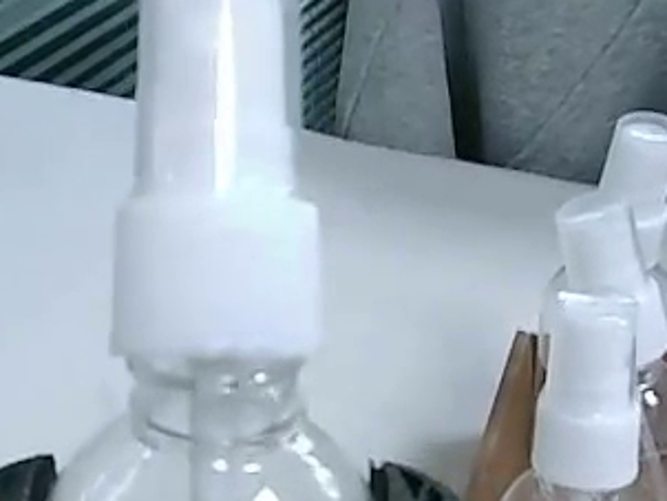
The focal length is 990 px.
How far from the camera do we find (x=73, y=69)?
1004 mm

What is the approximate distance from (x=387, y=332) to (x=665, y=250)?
0.140m

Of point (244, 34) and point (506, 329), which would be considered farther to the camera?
point (506, 329)

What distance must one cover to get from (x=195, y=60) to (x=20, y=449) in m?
0.356

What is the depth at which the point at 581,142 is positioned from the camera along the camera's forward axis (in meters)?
0.543

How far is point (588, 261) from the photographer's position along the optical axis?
0.257 m

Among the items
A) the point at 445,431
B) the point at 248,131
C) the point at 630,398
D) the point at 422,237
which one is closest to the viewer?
the point at 248,131

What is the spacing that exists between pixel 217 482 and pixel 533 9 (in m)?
0.446

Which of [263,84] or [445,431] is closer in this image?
[263,84]

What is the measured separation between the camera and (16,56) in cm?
94.6

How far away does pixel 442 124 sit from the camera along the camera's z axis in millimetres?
582

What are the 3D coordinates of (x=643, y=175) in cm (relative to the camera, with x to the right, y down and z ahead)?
(8.4, -2.0, 28.7)

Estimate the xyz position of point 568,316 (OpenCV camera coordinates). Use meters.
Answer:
(0.052, 0.015, 0.231)

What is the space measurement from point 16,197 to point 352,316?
259mm

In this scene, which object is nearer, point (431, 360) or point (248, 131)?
point (248, 131)

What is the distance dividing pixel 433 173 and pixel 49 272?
0.744 feet

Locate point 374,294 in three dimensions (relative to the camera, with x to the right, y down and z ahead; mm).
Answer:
(20, 22, 499)

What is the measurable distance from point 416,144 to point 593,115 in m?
0.107

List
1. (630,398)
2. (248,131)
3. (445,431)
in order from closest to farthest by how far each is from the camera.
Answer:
(248,131), (630,398), (445,431)

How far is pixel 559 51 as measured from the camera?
52.3cm

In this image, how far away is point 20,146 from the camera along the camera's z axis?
2.239 feet

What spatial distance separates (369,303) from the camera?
493mm

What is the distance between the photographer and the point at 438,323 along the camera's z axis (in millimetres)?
475
